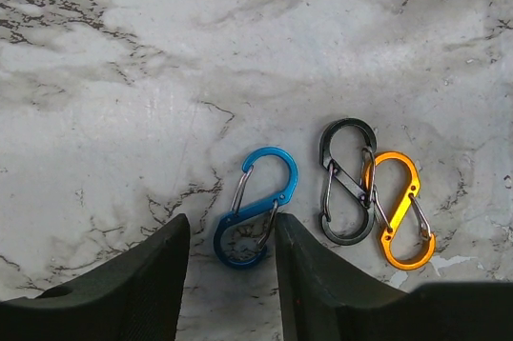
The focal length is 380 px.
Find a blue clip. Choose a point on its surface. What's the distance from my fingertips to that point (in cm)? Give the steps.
Where the fingertips would meet: pixel (232, 222), depth ≈ 14.9 cm
Blue clip: pixel (269, 204), depth ≈ 15.2 cm
Ahead = object depth - fingertip depth = 15.2 - 14.9 = 0.3 cm
Right of the fingertips ≈ 1.5 cm
Down from the fingertips ≈ -0.7 cm
Straight-line distance = sqrt(ahead^2 + right^2 + down^2) = sqrt(0.3^2 + 1.5^2 + (-0.7)^2) = 1.7 cm
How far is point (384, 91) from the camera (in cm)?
15.0
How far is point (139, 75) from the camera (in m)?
0.145
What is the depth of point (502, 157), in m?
0.156
